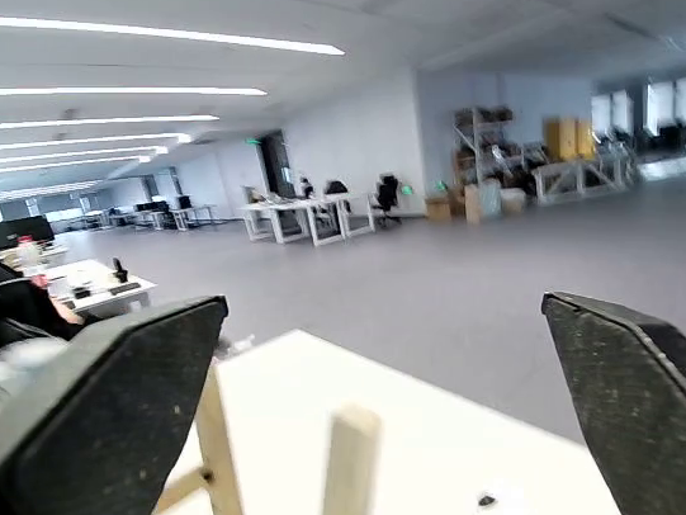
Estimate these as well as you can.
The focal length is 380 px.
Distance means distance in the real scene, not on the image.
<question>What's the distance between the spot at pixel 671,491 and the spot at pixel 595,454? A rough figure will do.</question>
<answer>Approx. 2 cm</answer>
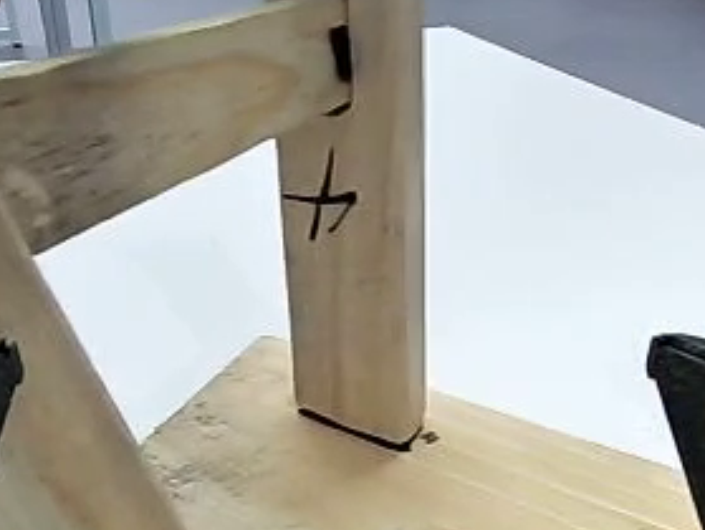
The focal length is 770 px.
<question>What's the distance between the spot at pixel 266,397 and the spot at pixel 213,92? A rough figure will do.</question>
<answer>Approx. 12 cm</answer>
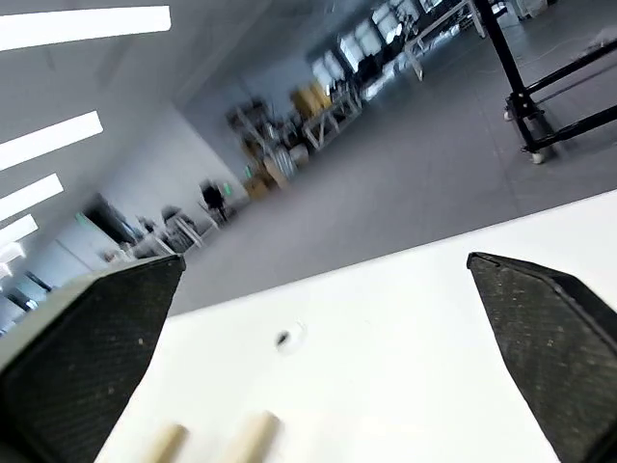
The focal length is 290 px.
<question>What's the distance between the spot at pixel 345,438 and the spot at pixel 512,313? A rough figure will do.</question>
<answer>Approx. 27 cm</answer>
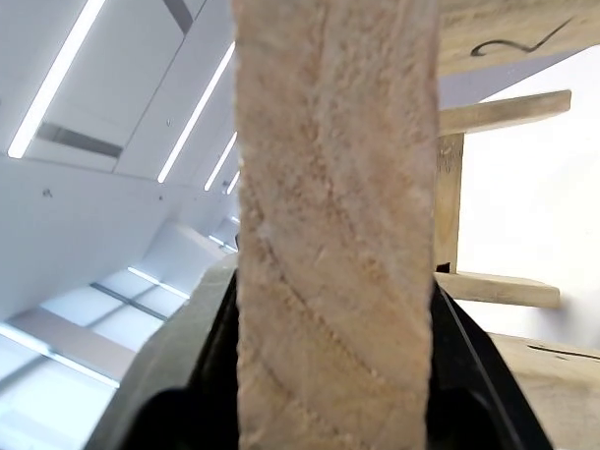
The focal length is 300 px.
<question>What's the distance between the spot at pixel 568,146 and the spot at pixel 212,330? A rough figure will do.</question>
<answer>Approx. 42 cm</answer>
